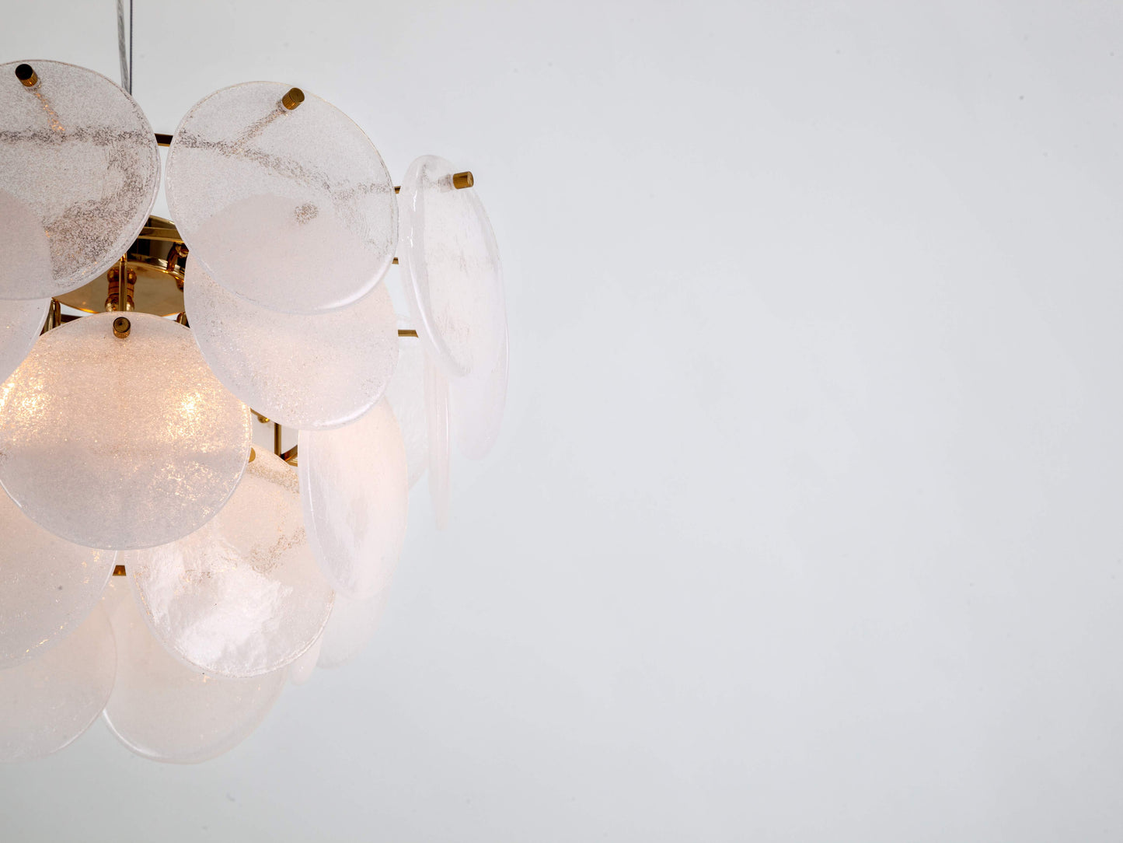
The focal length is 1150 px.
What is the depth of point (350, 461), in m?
0.824
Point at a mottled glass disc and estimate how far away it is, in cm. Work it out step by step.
Pixel: (280, 199)
Edge pixels: (186, 113), (378, 282)
Span in the image = √((378 - 186)² + (282 - 113)²) = 256 px
Real span ≈ 15.3 cm
Distance = focal length · real span / span in the image = 1150 · 15.3 / 256 = 68.7 cm
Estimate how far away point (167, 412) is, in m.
0.723
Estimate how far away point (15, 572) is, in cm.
77.3
